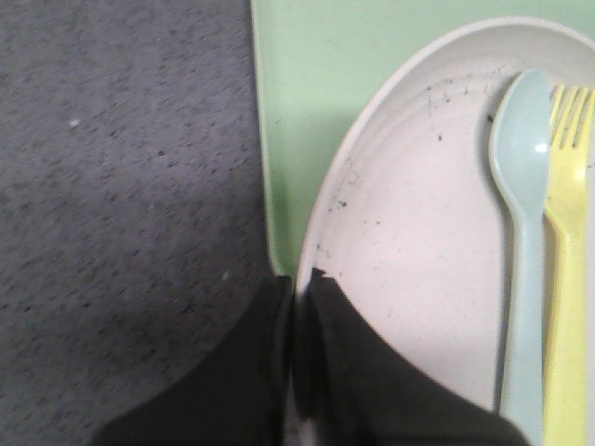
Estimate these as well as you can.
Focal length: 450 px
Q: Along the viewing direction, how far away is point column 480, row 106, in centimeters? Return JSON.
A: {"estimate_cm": 18}
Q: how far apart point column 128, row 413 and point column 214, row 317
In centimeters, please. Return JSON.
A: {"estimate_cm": 19}
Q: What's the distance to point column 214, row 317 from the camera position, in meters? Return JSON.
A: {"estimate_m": 0.24}
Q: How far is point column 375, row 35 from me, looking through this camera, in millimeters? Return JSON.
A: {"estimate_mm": 341}
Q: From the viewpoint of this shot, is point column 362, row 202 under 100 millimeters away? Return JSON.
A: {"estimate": false}
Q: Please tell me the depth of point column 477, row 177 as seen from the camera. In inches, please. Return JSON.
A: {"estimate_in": 7}
